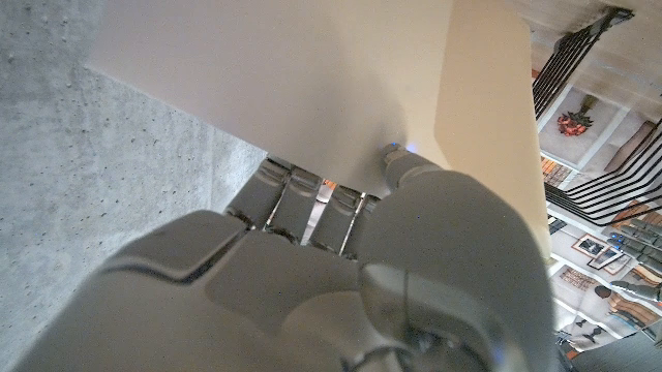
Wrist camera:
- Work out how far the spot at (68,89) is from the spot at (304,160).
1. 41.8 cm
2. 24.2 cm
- 1
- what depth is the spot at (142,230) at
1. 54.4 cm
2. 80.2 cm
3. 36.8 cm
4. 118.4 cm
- 1
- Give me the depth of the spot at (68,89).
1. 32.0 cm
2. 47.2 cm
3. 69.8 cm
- 1
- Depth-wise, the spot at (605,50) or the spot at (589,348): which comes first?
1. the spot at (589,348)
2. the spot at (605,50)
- 2
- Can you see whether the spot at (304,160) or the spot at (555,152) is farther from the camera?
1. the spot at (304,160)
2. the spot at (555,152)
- 2
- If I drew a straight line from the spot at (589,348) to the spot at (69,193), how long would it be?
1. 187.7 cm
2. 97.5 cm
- 1
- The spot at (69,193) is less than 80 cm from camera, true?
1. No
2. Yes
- 2
